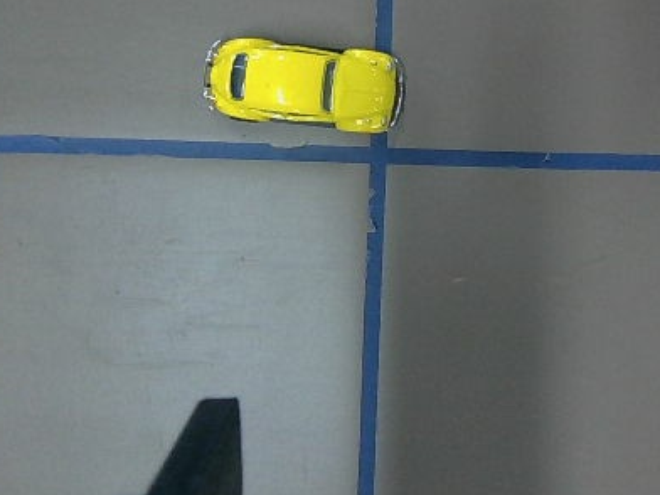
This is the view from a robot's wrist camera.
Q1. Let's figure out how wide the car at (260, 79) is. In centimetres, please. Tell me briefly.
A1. A gripper closing on the car at (260, 79) needs an opening of about 4.2 centimetres.

